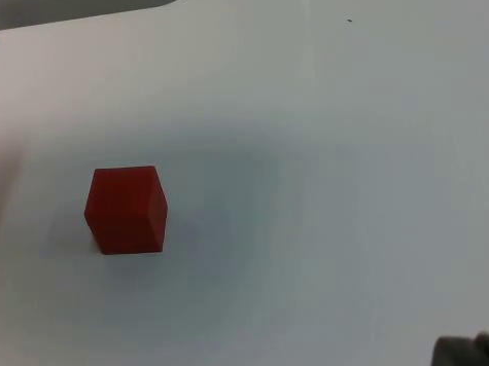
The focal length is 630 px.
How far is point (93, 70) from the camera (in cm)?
67.5
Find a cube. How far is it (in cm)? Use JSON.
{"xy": [126, 210], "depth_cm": 46.4}
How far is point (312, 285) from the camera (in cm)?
46.4
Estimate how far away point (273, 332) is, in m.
0.443
